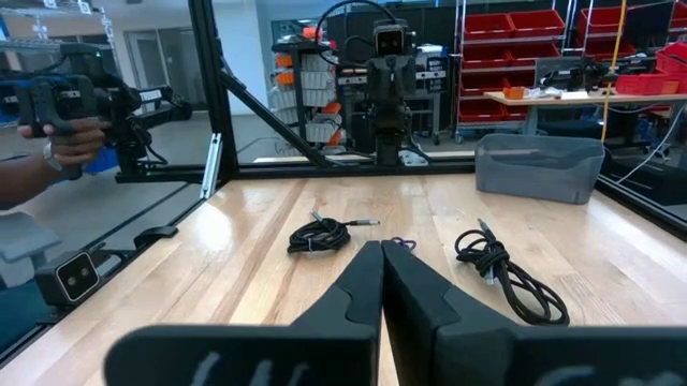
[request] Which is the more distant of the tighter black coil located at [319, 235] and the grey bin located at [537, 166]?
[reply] The farther one is the grey bin.
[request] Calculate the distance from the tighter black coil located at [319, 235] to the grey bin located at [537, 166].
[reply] Roughly 36.2 cm in a straight line.
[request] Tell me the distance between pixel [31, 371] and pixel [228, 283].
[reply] About 17.5 cm, straight-line.
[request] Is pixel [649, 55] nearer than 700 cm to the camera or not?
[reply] Yes
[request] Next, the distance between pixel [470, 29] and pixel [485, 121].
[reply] Approximately 99.3 cm.
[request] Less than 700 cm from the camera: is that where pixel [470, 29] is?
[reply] Yes
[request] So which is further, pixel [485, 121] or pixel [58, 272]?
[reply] I'd go with pixel [485, 121].
